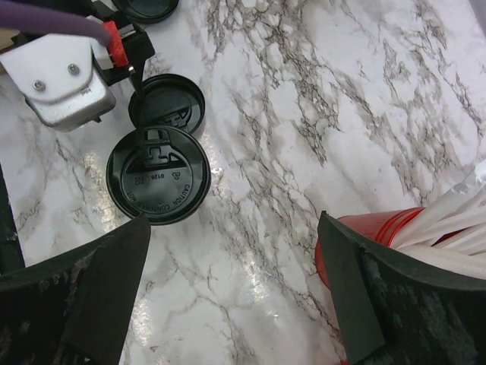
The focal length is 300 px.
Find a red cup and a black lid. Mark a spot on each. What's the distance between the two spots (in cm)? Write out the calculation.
Red cup: at (380, 227), depth ~ 27.8 cm
Black lid: at (157, 169), depth ~ 25.3 cm
Difference across the image ~ 20.8 cm
Depth difference = 27.8 - 25.3 = 2.5 cm
Distance = sqrt(difference across the image**2 + depth difference**2) = sqrt(20.8**2 + 2.5**2) = 20.9 cm
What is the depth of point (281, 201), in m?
0.38
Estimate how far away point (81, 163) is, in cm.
35.9
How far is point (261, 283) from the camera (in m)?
0.36
